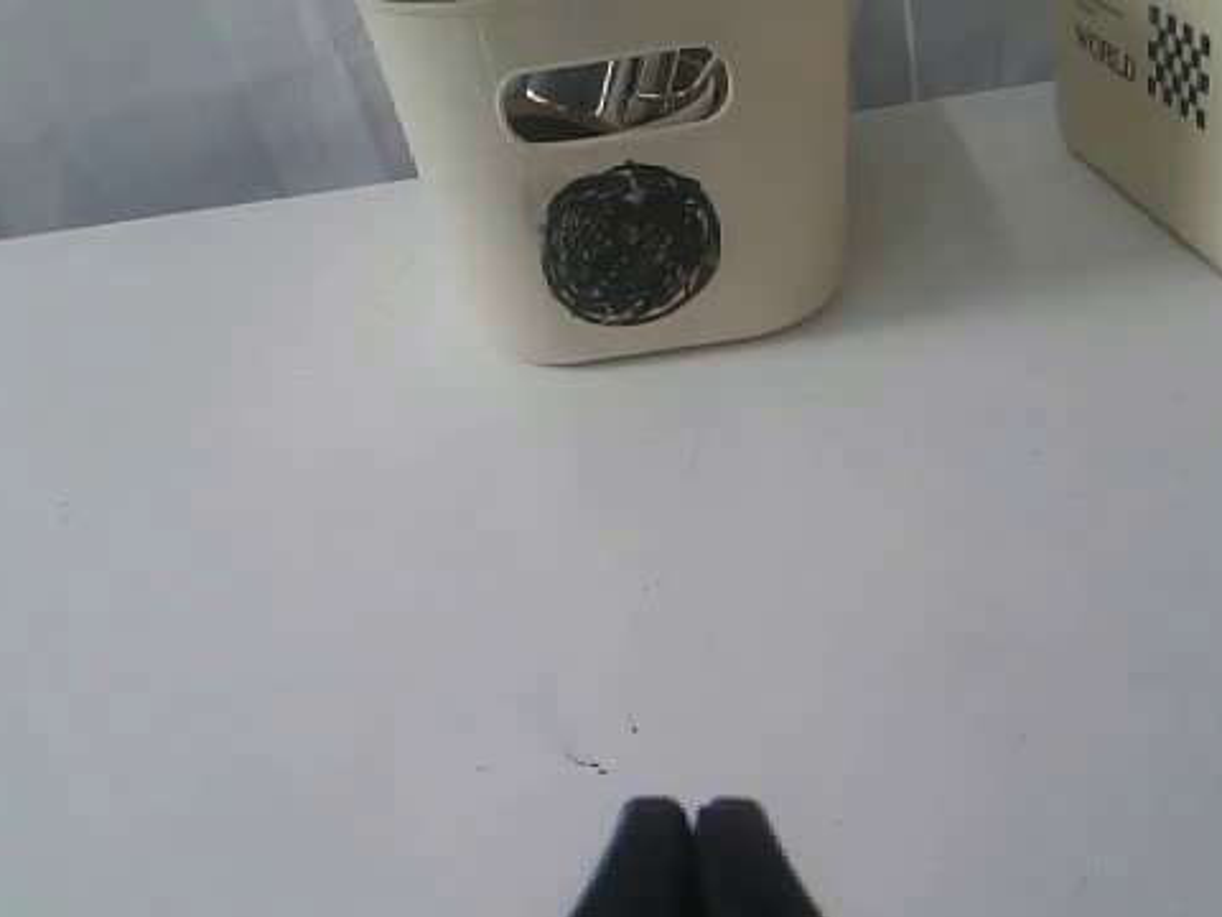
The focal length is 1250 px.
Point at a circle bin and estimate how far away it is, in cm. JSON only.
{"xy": [731, 154], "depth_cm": 44.0}
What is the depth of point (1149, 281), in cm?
50.0
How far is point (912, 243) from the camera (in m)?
0.564
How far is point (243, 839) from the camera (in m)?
0.327
